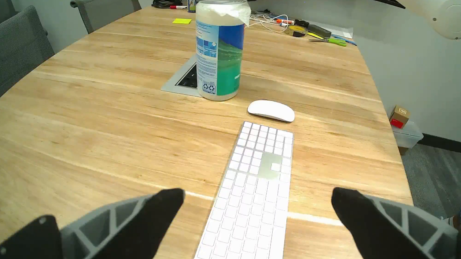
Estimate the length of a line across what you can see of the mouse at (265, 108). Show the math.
Actual size: about 11.1 cm
Opposite edges: (249, 105), (294, 114)
Size in the image = sqrt((294 - 249)^2 + (114 - 105)^2) = 46 px
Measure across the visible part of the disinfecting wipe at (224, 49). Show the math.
Actual size: about 10.1 cm
Opposite edges: (196, 49), (242, 49)
Size in the image = 242 - 196 = 46 px
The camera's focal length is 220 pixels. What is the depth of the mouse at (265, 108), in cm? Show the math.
Distance = focal length * actual size / size in the image = 220 * 11.1 / 46 = 53.1 cm
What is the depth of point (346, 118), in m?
0.57
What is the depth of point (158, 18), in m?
1.04
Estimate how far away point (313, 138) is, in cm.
49.5
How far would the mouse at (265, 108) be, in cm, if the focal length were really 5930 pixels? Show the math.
Distance = focal length * actual size / size in the image = 5930 * 11.1 / 46 = 1430.9 cm
